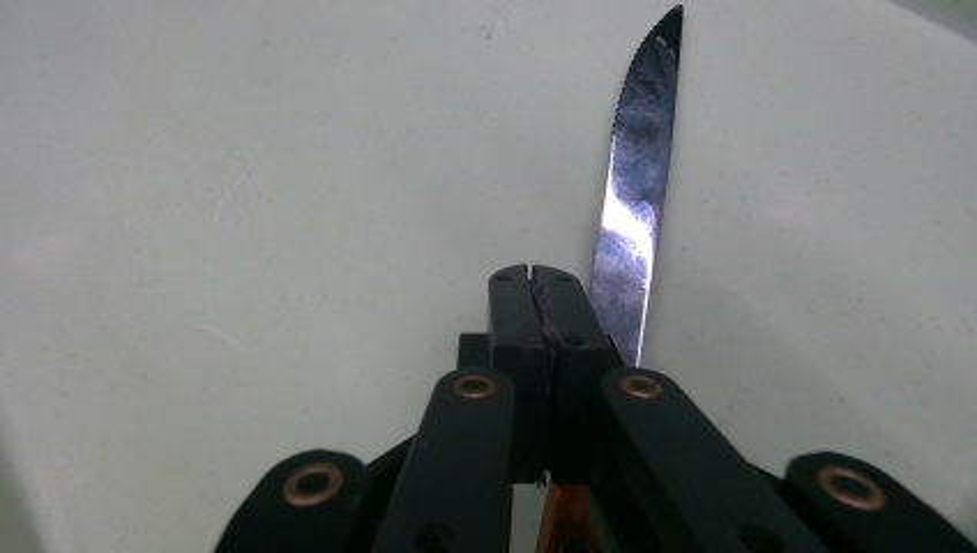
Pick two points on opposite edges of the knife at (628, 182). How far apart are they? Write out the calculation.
Actual size ≈ 1.4 cm
Endpoints: (607, 179), (664, 187)
Size in pixels = √((664 − 607)² + (187 − 179)²) = 58 px
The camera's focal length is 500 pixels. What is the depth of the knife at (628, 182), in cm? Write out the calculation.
Depth = focal length × actual size ÷ size in pixels = 500 × 1.4 ÷ 58 = 12.1 cm
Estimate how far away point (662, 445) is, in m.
0.058
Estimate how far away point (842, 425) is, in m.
0.100
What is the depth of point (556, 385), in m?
0.075
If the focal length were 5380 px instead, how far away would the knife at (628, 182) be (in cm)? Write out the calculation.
Depth = focal length × actual size ÷ size in pixels = 5380 × 1.4 ÷ 58 = 129.9 cm
